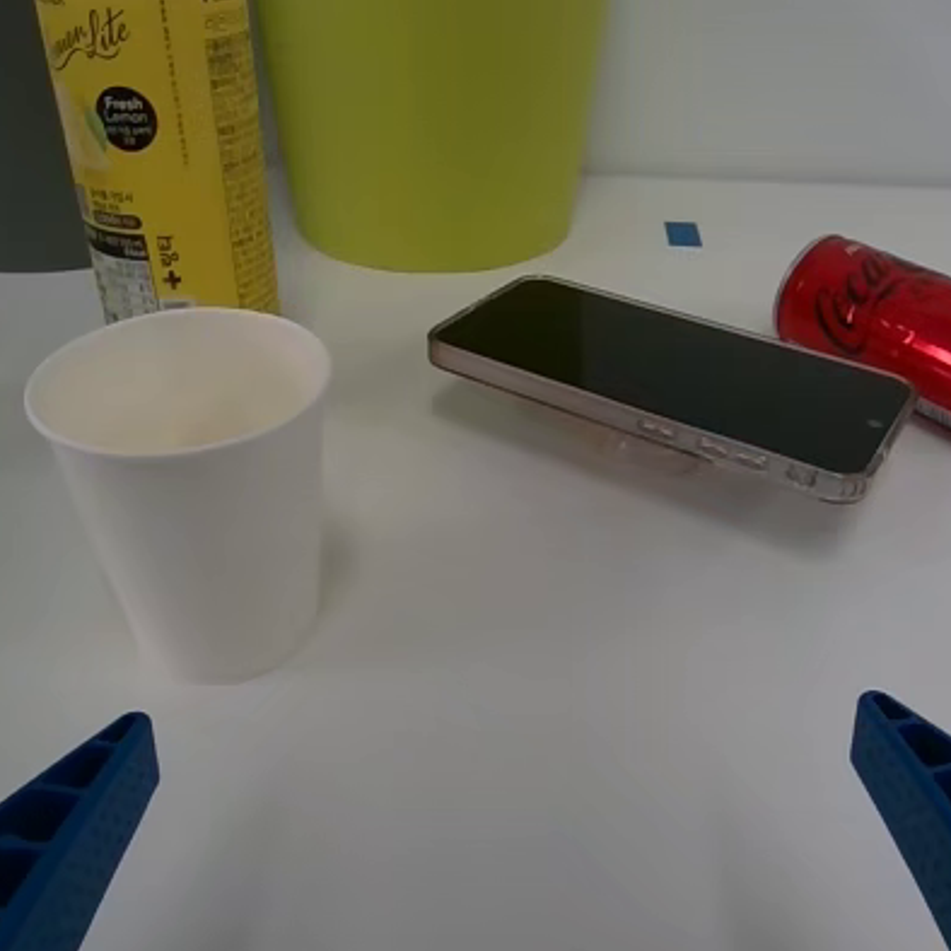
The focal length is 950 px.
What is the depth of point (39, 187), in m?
0.445
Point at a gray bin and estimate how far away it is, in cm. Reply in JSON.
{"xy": [15, 47], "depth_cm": 40.6}
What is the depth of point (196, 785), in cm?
23.0
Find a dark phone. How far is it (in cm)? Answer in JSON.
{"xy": [674, 380], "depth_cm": 32.4}
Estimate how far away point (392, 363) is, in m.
0.409
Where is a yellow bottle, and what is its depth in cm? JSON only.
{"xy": [153, 66], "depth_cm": 28.2}
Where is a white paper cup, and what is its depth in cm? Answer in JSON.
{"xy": [187, 479], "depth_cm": 20.6}
